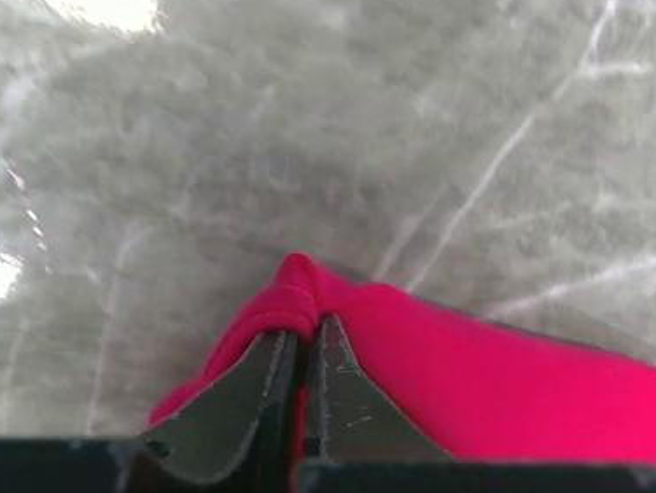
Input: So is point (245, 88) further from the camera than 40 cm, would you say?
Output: no
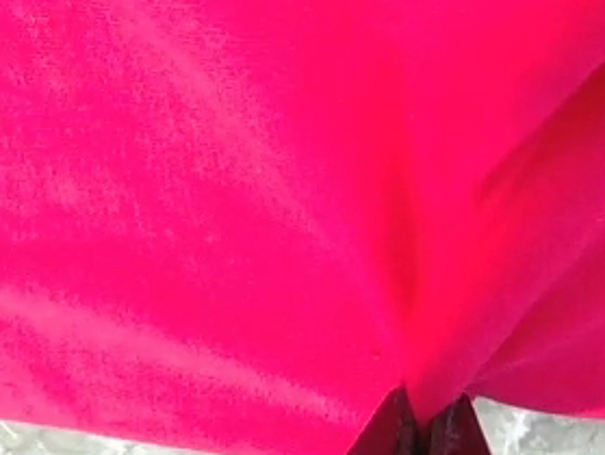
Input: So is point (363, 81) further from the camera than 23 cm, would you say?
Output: no
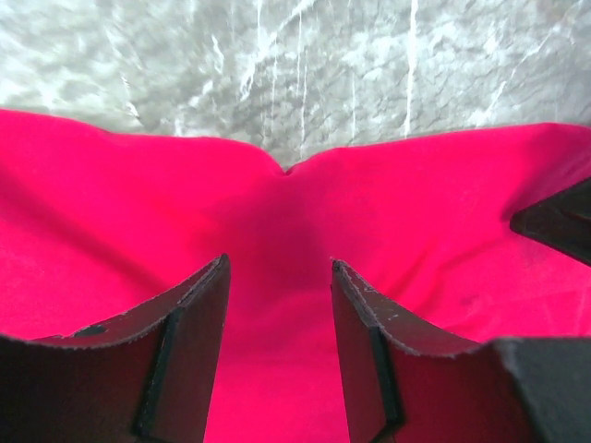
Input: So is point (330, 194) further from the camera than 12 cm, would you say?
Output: yes
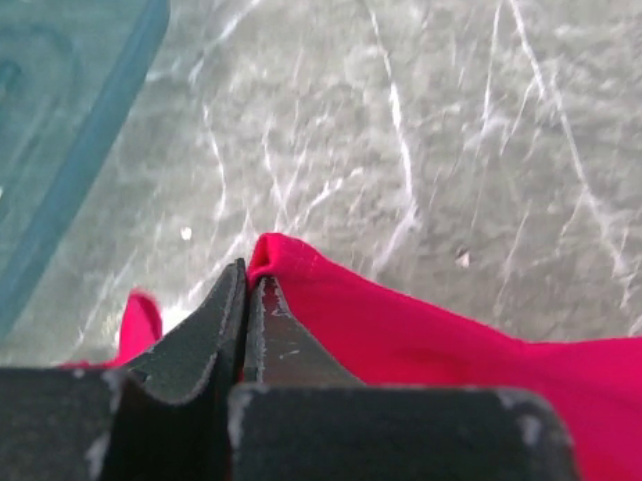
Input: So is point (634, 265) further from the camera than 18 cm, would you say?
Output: yes
